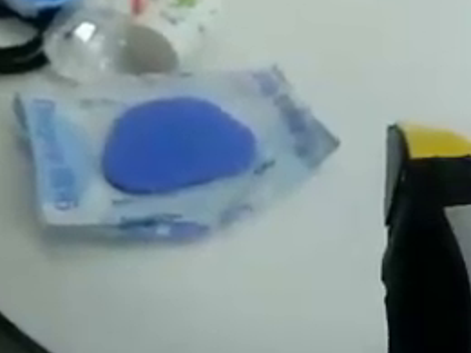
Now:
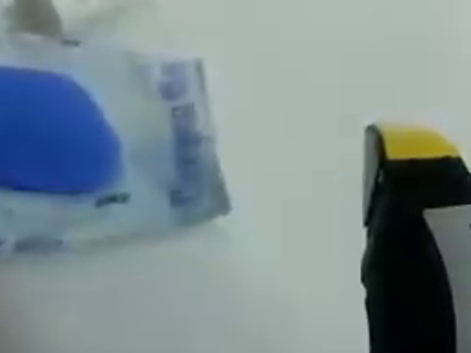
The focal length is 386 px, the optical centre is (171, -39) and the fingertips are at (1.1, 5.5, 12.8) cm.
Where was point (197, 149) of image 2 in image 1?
[302, 119]
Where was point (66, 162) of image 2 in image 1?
[220, 154]
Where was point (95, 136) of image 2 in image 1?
[233, 132]
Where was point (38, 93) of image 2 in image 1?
[182, 115]
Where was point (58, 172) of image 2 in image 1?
[219, 163]
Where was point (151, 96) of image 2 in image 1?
[257, 96]
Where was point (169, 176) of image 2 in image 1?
[291, 141]
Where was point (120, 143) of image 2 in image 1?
[252, 131]
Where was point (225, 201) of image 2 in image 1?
[334, 140]
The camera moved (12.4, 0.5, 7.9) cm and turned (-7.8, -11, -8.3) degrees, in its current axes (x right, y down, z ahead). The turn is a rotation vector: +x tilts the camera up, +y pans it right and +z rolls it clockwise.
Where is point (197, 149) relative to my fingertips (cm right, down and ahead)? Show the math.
Match in image 1: (302, 119)
Lens distortion: too large to triangulate
Depth by eye ≈ 18.4 cm
Right of the camera ≈ 1.4 cm
Down from the camera ≈ 9.8 cm
Offset = (right, down, depth) - fingertips = (1.4, 9.8, 18.4) - (1.1, 5.5, 12.8) = (0.3, 4.3, 5.6) cm
Between the fingers? no
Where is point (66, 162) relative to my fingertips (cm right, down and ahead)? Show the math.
Match in image 1: (220, 154)
Lens distortion: too large to triangulate
Depth by eye ≈ 17.5 cm
Right of the camera ≈ -5.4 cm
Down from the camera ≈ 10.4 cm
Offset = (right, down, depth) - fingertips = (-5.4, 10.4, 17.5) - (1.1, 5.5, 12.8) = (-6.5, 4.9, 4.7) cm
Between the fingers? no
